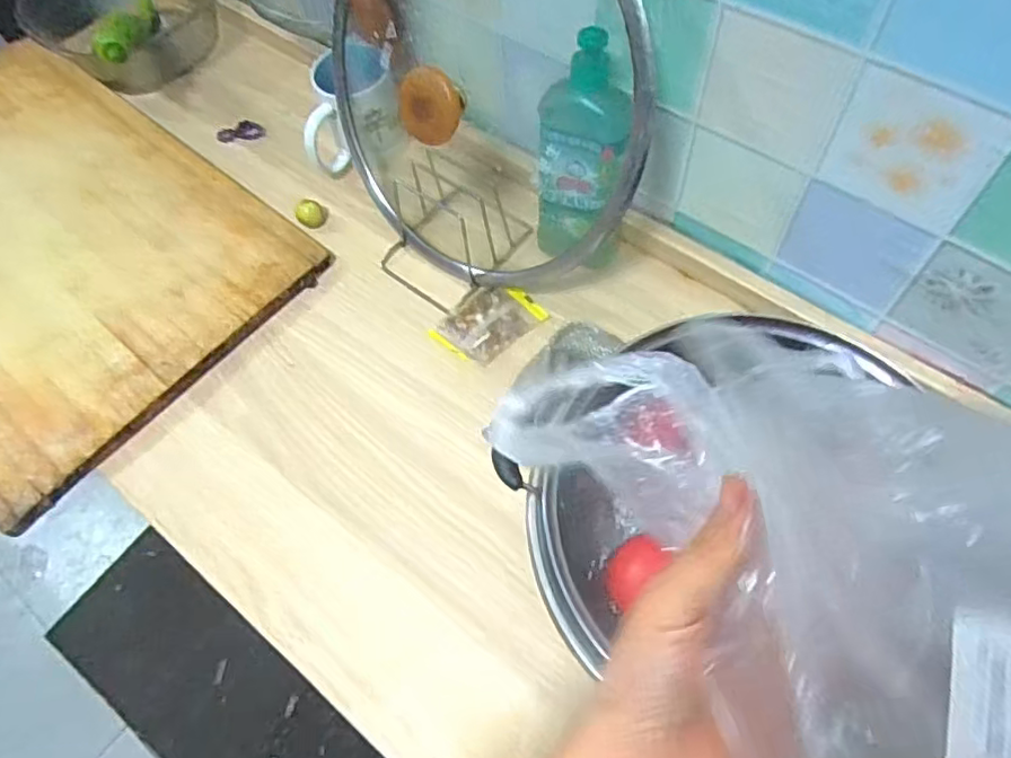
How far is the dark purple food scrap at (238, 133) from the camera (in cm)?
78.1
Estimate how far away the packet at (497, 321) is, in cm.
63.5
